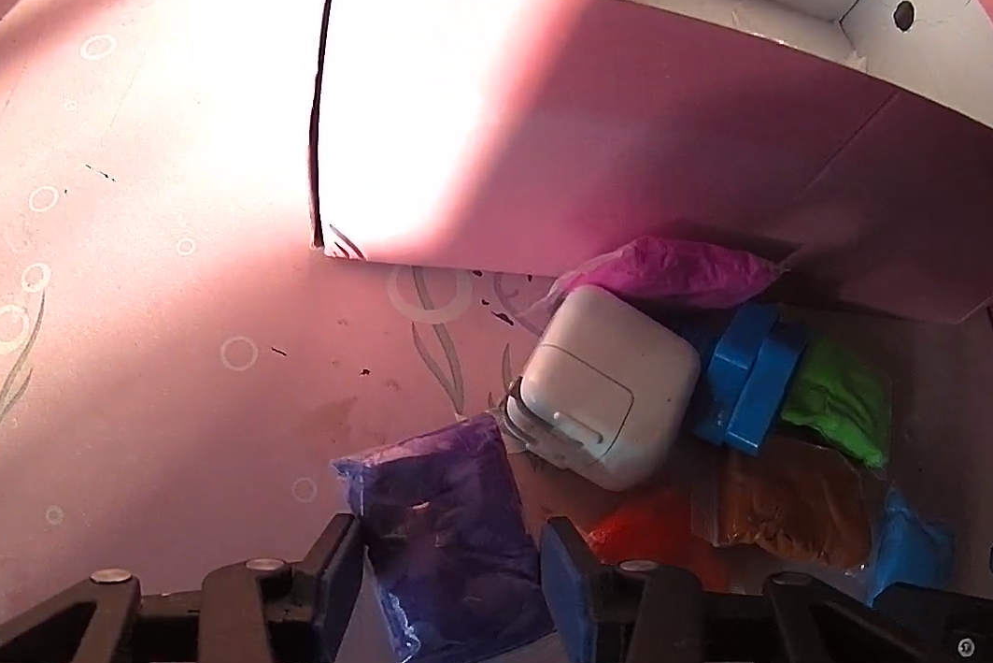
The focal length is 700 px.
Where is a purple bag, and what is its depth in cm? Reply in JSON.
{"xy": [436, 502], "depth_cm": 15.1}
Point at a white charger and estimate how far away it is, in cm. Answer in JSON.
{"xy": [602, 393], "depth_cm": 18.0}
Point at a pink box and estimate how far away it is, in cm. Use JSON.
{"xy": [618, 5], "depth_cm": 12.3}
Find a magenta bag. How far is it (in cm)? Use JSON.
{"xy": [649, 270], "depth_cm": 18.4}
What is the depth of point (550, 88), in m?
0.145
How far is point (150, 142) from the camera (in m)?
0.217
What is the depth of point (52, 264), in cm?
19.4
